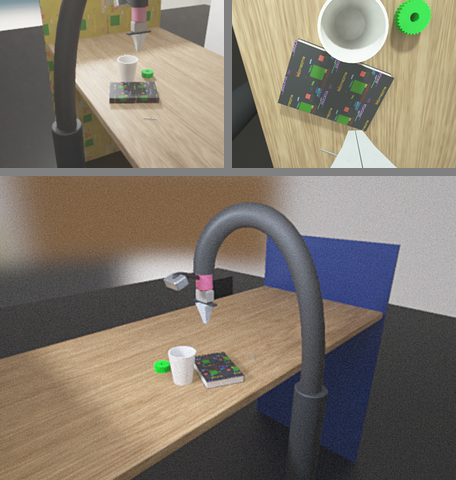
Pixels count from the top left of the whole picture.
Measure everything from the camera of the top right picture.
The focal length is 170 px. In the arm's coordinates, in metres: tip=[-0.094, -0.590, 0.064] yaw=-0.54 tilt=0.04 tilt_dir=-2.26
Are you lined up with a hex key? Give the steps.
Hex key: at (328, 152)
Where the gripper would land: (349, 81)
Error right in the image ≈ -0.047 m
Error up in the image ≈ -0.171 m
Image right, in the arm's axes = (cos(yaw), sin(yaw)) = (cos(-0.54), sin(-0.54)) = (0.858, -0.514)
Image up, in the arm's axes = (-sin(yaw), cos(yaw)) = (0.514, 0.858)
Move = error right × image right + error up × image up = -0.047 × (0.858, -0.514) + (-0.171) × (0.514, 0.858) = (-0.128, -0.123) m
Target = tip + move = (-0.094, -0.590) + (-0.128, -0.123) = (-0.222, -0.713) m
Length of the move = √((-0.128)² + (-0.123)²) = 0.178 m
Lined up (within 0.02 m)? 0.178 ≥ 0.02, so no
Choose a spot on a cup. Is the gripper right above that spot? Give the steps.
Cup: at (352, 29)
Where the gripper would land: (349, 81)
Error right in the image ≈ 0.008 m
Error up in the image ≈ 0.083 m
Image right, in the arm's axes = (cos(yaw), sin(yaw)) = (cos(-0.54), sin(-0.54)) = (0.858, -0.514)
Image up, in the arm's axes = (-sin(yaw), cos(yaw)) = (0.514, 0.858)
Move = error right × image right + error up × image up = 0.008 × (0.858, -0.514) + 0.083 × (0.514, 0.858) = (0.050, 0.067) m
Target = tip + move = (-0.094, -0.590) + (0.050, 0.067) = (-0.044, -0.523) m
Length of the move = √(0.050² + 0.067²) = 0.084 m
Lined up (within 0.02 m)? 0.084 ≥ 0.02, so no
